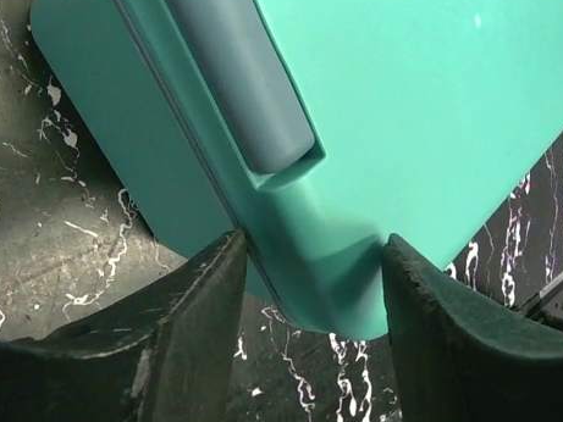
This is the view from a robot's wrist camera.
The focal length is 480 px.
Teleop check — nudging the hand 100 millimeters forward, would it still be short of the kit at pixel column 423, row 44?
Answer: No
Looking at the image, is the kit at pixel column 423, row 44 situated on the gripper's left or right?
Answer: right
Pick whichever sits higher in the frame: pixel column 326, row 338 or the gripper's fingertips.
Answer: The gripper's fingertips
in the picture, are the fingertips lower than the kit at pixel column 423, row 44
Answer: Yes
